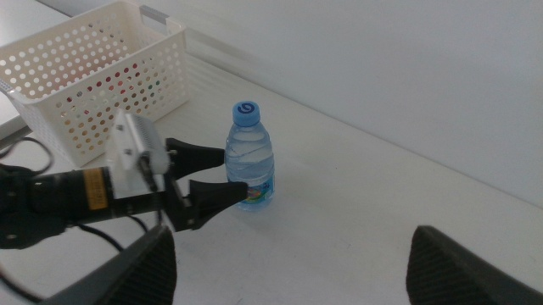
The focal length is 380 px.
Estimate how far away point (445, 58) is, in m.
0.507
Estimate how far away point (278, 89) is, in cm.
73.6
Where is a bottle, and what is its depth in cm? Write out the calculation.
Pixel: (249, 152)
Edges: (225, 157), (272, 155)
Size in the image = √((272 − 225)² + (157 − 155)²) = 47 px
Actual size ≈ 6.0 cm
Depth = focal length × actual size / size in the image = 380 × 6.0 / 47 = 48.5 cm
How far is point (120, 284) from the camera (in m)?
0.083
